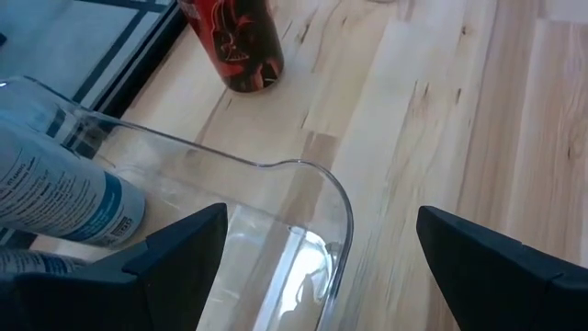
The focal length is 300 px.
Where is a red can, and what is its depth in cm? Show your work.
Location: (233, 41)
Edge pixels: (205, 49), (276, 29)
Apparent span = √((276 − 205)² + (49 − 29)²) = 74 px
Real span ≈ 6.2 cm
Depth = focal length × real span ÷ apparent span = 300 × 6.2 ÷ 74 = 25.1 cm
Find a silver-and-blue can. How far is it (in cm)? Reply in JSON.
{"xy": [55, 199], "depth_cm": 17.1}
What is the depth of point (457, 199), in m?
0.220
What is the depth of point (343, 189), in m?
0.238
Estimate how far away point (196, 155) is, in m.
0.272
